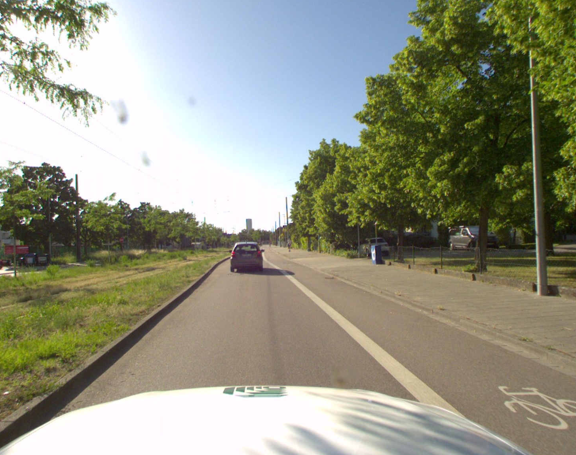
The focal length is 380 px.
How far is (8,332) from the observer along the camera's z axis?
605cm

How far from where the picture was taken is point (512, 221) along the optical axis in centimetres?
2014

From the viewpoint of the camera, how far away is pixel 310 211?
3651cm

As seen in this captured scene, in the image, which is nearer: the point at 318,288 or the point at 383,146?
the point at 318,288

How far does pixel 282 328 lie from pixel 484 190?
24.0ft

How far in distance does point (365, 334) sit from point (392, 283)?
6.27m

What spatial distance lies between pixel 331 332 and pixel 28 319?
5.85m

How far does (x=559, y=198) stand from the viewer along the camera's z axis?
9.23 m

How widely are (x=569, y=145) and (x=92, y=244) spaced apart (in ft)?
199

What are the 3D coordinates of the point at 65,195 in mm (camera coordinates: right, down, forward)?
(-27217, -3816, 44365)

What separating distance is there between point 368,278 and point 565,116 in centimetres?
830

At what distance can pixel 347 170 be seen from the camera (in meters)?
21.5

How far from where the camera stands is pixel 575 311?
23.4 feet

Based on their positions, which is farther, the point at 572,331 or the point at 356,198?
the point at 356,198

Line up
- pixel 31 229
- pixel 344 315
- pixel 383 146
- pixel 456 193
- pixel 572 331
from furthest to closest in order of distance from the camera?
pixel 31 229, pixel 383 146, pixel 456 193, pixel 344 315, pixel 572 331

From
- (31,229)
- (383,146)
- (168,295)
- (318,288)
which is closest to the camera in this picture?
(168,295)

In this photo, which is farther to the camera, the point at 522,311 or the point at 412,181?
the point at 412,181

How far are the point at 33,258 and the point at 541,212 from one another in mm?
47230

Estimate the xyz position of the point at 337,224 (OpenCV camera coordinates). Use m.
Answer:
(3.58, -0.19, 29.87)

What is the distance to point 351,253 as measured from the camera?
29.8 m

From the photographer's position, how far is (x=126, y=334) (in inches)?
222

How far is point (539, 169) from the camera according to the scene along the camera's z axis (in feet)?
30.0

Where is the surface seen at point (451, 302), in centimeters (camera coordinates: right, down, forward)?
(341, 159, 853)
